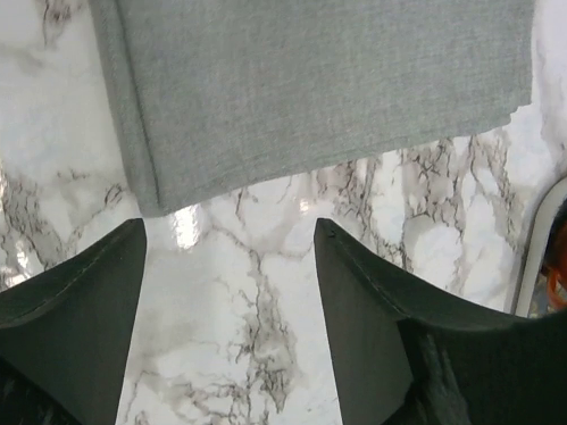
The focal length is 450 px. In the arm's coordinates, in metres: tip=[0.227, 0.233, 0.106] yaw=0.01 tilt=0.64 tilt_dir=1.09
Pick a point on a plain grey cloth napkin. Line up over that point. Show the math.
Plain grey cloth napkin: at (285, 34)
Where the gripper would land: (175, 157)
Error right in the image ~ 0.061 m
Error up in the image ~ 0.059 m
Image right, in the arm's axes = (cos(yaw), sin(yaw)) = (cos(0.01), sin(0.01)) = (1.000, 0.010)
Image up, in the arm's axes = (-sin(yaw), cos(yaw)) = (-0.010, 1.000)
Move = error right * image right + error up * image up = 0.061 * (1.000, 0.010) + 0.059 * (-0.010, 1.000) = (0.060, 0.060) m
New position = tip + move = (0.227, 0.233) + (0.060, 0.060) = (0.287, 0.293) m
Distance to move = sqrt(0.060**2 + 0.060**2) = 0.085 m
Lined up before moving (within 0.02 m)? 0.085 >= 0.02, so no
